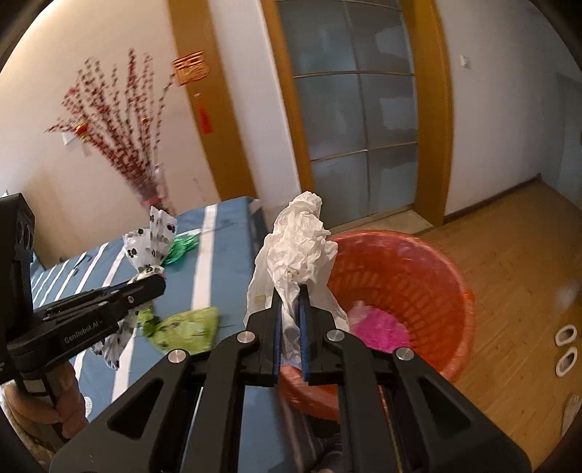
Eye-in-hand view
[request] Check which of point x=261, y=151 and point x=263, y=346 is farther from the camera. Reply in plain English.
[reply] Point x=261, y=151 sits farther back.
[request] Which is the more faraway one, point x=471, y=191 or point x=219, y=248? Reply in plain English.
[reply] Point x=471, y=191, by depth.
[request] how far away is point x=275, y=363 from the camera in this shot
Reply in plain English.
[reply] 6.9 centimeters.
[request] distance camera point x=225, y=285
Reply in plain English.
[reply] Depth: 31.6 centimeters.
[request] Does point x=162, y=332 lie beyond 10 centimeters of the camera? Write 1 for yes and 0 for no.
[reply] 1
